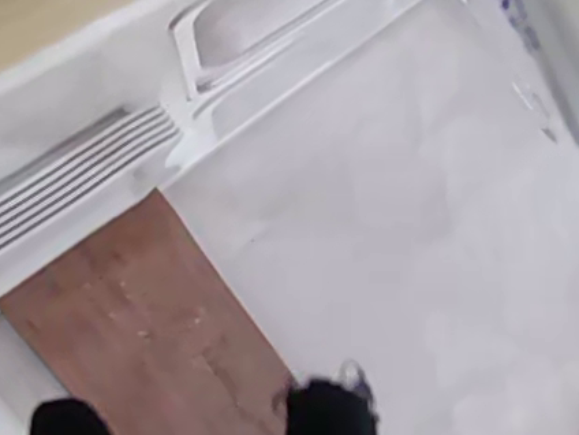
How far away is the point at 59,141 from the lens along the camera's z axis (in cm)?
61.0

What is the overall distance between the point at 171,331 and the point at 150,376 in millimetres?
43

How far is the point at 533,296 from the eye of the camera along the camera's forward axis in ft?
2.85

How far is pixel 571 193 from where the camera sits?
0.97m

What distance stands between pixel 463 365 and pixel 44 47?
50.9 cm

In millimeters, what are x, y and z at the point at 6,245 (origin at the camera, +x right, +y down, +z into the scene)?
(-217, 21, 551)

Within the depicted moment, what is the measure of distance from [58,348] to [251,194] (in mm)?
235

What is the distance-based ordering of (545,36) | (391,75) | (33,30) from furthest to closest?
(391,75), (33,30), (545,36)

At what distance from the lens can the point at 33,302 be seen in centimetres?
58.5

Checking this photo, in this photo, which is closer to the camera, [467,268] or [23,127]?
[23,127]

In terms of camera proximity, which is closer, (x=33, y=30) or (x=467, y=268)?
(x=33, y=30)

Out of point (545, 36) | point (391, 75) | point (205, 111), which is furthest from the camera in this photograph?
point (391, 75)

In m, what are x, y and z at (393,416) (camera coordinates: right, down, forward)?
(0.098, 0.191, 0.714)

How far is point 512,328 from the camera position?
83.2 centimetres

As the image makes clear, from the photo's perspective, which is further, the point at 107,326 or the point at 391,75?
the point at 391,75

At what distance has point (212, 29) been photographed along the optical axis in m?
0.74

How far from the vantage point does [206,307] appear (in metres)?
0.66

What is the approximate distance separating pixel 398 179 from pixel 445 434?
10.51 inches

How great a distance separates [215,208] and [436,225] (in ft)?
0.86

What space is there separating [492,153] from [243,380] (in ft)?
1.42

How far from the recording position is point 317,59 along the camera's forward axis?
2.653ft

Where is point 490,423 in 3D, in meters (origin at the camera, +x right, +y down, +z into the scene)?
(0.204, 0.212, 0.772)

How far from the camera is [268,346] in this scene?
67.6 cm
